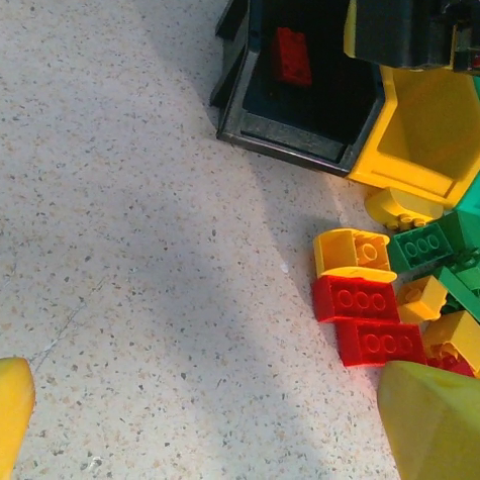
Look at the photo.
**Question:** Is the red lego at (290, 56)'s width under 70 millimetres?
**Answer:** Yes

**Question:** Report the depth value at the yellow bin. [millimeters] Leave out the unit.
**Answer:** 398

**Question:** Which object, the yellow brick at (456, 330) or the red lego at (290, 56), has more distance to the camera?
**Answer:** red lego

